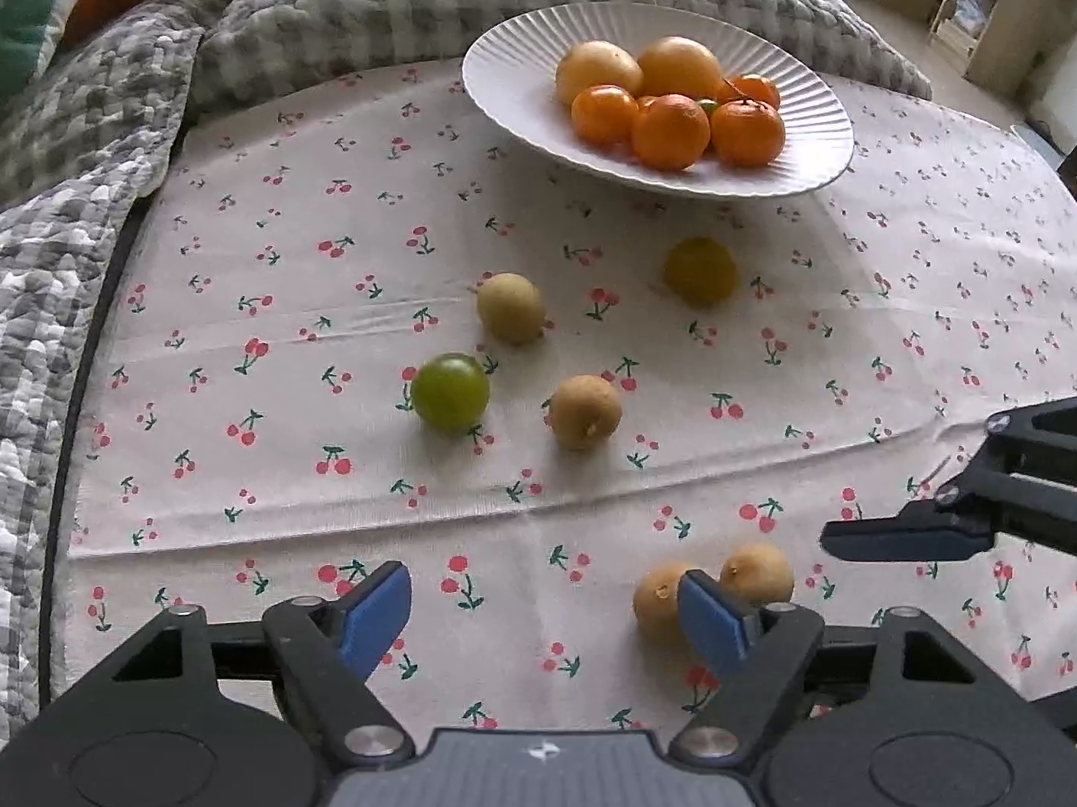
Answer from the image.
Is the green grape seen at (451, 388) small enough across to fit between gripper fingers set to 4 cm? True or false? true
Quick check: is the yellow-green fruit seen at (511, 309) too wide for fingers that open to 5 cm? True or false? false
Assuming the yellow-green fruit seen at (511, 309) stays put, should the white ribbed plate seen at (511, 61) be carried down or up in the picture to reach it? down
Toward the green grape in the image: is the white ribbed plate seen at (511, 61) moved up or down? down
